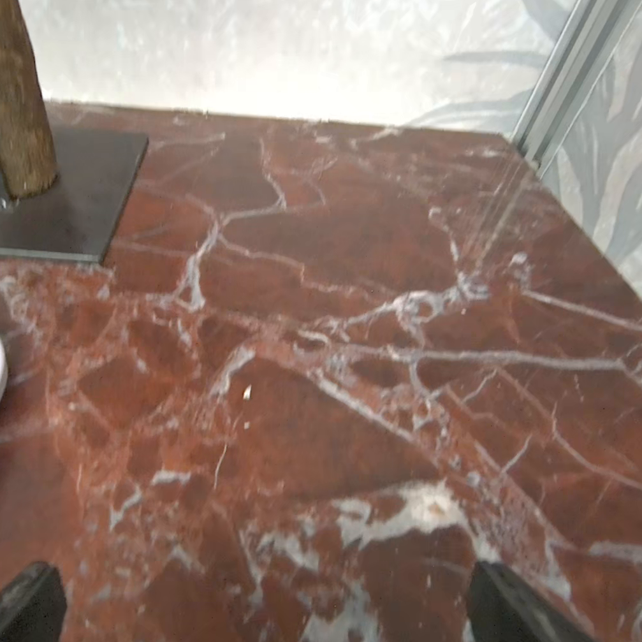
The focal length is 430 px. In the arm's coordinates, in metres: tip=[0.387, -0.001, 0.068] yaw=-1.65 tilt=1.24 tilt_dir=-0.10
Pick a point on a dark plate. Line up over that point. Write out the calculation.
Dark plate: pixel (62, 215)
Where the gripper would land: (256, 640)
Gap right in the image ≈ -0.128 m
Gap up in the image ≈ 0.204 m
Image right, in the arm's axes = (cos(yaw), sin(yaw)) = (cos(-1.65), sin(-1.65)) = (-0.079, -0.997)
Image up, in the arm's axes = (-sin(yaw), cos(yaw)) = (0.997, -0.079)
Move = gap right × image right + gap up × image up = -0.128 × (-0.079, -0.997) + 0.204 × (0.997, -0.079) = (0.213, 0.112) m
Target = tip + move = (0.387, -0.001) + (0.213, 0.112) = (0.600, 0.111) m
Distance to move = √(0.213² + 0.112²) = 0.241 m
Already lined up (within 0.02 m)? 0.241 ≥ 0.02, so no
